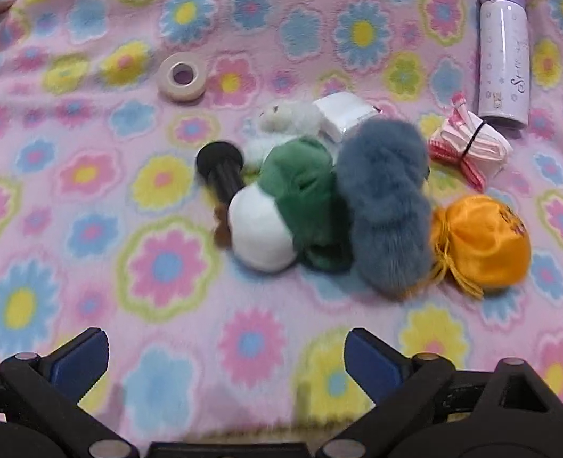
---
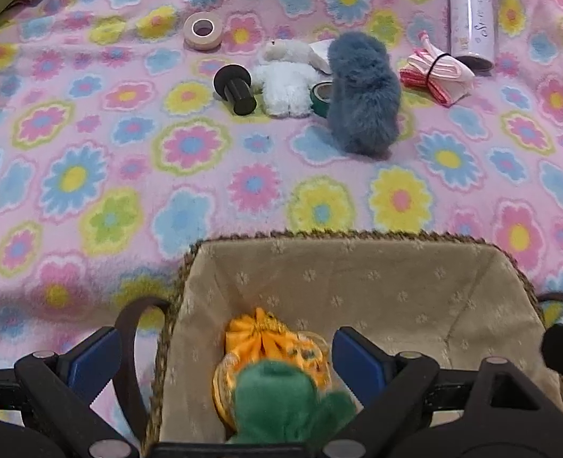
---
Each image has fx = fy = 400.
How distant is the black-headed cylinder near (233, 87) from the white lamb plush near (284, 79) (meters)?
0.053 m
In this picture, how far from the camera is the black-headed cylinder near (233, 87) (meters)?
0.372 m
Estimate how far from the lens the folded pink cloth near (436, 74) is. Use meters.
0.386 m
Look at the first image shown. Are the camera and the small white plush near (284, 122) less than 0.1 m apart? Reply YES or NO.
NO
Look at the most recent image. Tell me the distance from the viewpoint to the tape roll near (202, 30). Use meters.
0.469 m
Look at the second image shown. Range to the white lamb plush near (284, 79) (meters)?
0.382 m
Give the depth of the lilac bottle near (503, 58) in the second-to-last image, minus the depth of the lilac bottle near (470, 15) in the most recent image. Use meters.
-0.062 m
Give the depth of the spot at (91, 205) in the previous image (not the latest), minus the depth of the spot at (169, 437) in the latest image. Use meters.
0.113 m
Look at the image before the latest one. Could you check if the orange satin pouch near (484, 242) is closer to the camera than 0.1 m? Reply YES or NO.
NO
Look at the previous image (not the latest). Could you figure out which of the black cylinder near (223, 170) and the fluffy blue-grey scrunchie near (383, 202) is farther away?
the black cylinder
